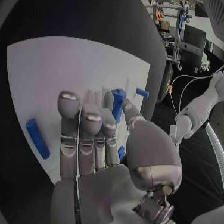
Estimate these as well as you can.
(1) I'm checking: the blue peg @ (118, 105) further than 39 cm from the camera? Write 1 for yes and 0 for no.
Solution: 0
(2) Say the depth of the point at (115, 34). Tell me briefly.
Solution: Looks like 13.3 cm.
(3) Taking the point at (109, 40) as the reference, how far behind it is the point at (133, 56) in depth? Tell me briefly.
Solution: by 6.1 cm
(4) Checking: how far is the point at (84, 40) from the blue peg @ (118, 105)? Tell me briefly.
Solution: Roughly 11.0 cm.
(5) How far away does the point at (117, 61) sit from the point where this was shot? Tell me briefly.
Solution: Close to 15.8 cm.
